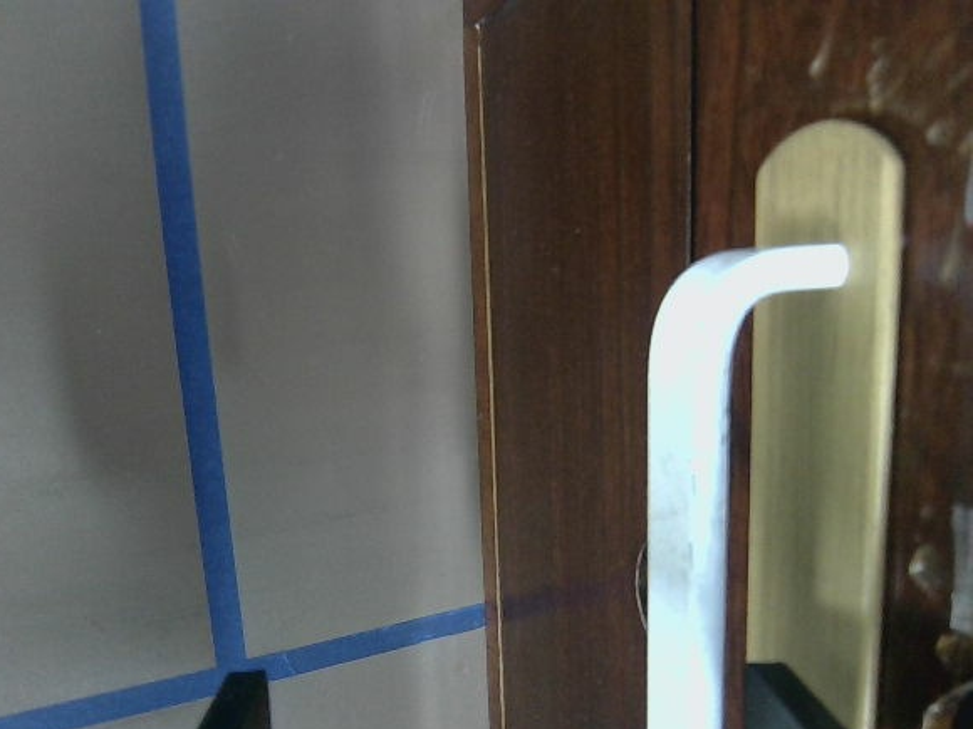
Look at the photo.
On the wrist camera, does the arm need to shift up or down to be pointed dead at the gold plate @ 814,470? Up
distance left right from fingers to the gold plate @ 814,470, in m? 0.056 metres to the right
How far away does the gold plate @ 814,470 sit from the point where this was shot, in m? 0.141 metres
